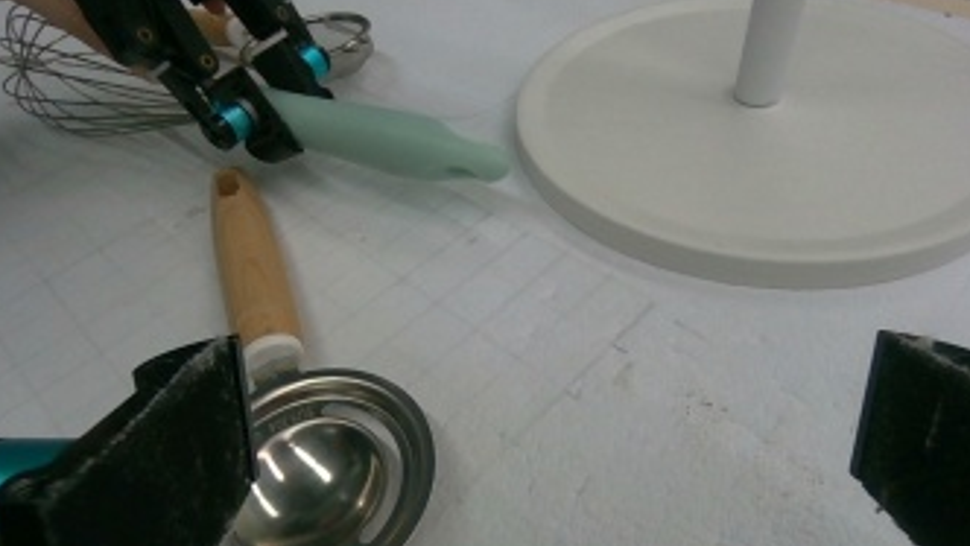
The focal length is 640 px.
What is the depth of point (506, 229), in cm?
24.6
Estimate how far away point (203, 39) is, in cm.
23.4
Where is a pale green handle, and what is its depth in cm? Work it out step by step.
Position in the image: (395, 141)
Edges: (287, 120), (505, 164)
Size in pixels = sqrt((505 - 287)**2 + (164 - 120)**2) = 222 px
Real size ~ 9.3 cm
Distance = focal length * real size / size in pixels = 640 * 9.3 / 222 = 26.8 cm
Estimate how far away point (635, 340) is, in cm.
20.4
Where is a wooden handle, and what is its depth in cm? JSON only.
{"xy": [258, 296], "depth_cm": 20.8}
